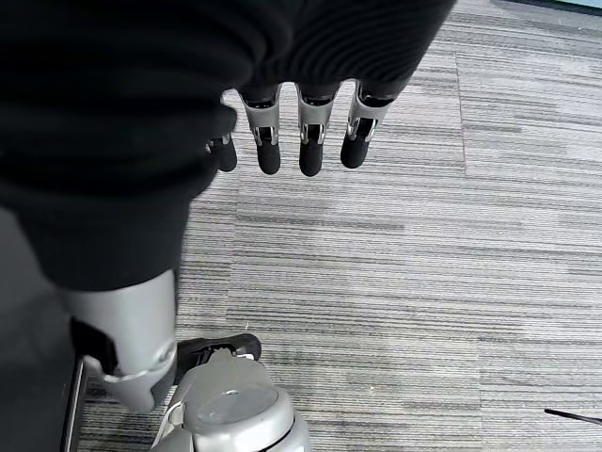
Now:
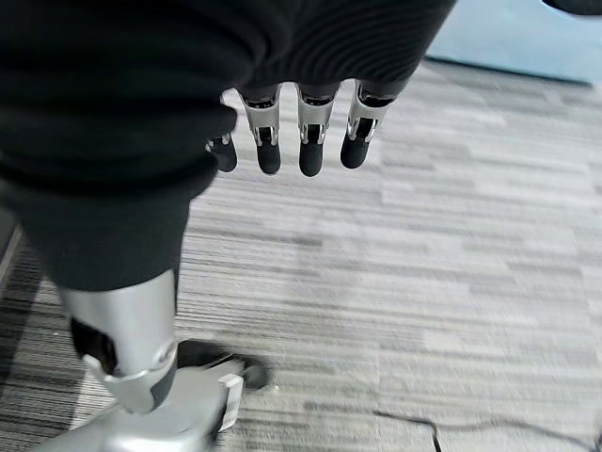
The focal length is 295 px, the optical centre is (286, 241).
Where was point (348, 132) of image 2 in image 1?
on the gripper
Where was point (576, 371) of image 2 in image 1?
out of view
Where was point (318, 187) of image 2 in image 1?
[393, 161]
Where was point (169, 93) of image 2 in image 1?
on the gripper
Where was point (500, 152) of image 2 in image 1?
[589, 108]
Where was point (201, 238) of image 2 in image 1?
[266, 230]
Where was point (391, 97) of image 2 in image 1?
on the gripper
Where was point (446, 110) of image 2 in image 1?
[527, 60]
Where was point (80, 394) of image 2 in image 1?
hidden
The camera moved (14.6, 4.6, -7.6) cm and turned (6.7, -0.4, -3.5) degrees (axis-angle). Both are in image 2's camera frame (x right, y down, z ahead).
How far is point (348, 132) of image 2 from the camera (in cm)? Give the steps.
Match in image 1: it moves with the camera, so can't triangulate
Depth by eye ≈ 16.9 cm
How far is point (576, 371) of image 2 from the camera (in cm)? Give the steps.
Match in image 1: out of view, so can't triangulate
Depth by eye ≈ 56.9 cm
